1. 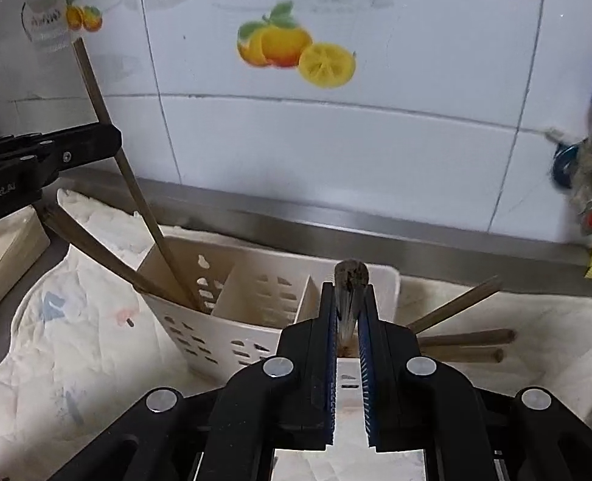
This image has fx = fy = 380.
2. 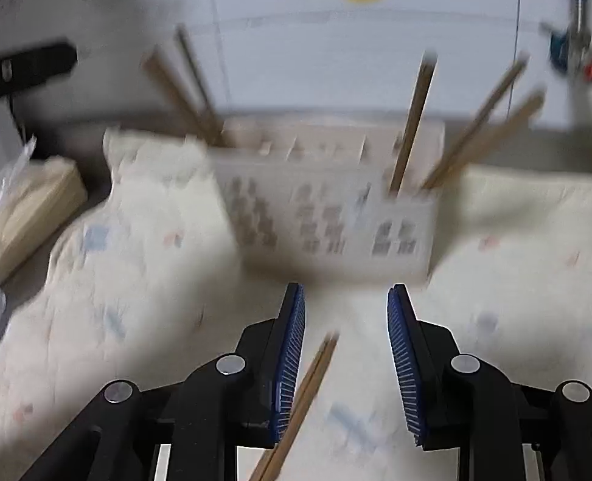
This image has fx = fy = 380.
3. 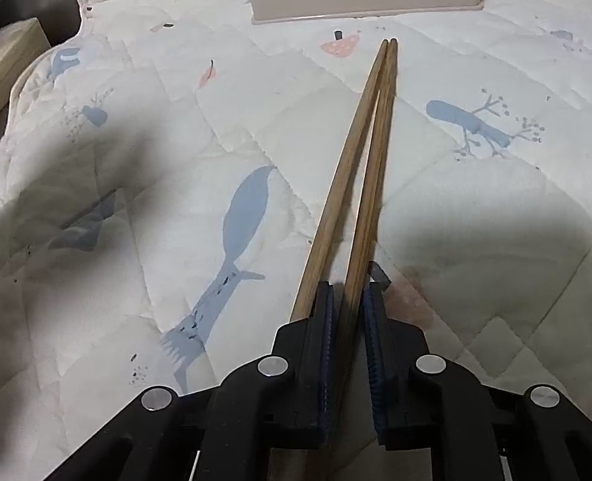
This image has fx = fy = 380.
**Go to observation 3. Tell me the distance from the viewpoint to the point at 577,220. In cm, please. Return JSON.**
{"value_cm": 12.1}

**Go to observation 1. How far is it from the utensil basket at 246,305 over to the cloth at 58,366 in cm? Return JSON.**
{"value_cm": 26.9}

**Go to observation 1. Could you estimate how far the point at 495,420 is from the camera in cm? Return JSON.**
{"value_cm": 6.3}

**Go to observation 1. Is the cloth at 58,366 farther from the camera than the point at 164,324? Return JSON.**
{"value": true}

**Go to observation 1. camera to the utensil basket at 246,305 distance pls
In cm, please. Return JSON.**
{"value_cm": 32.4}

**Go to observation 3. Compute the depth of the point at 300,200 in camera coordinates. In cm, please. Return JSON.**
{"value_cm": 15.7}

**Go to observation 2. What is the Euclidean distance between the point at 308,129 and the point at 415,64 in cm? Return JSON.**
{"value_cm": 13.7}

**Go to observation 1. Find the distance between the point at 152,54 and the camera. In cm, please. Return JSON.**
{"value_cm": 30.8}

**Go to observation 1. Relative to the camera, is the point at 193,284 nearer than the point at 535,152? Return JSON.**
{"value": false}

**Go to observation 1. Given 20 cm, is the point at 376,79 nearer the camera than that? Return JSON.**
{"value": false}

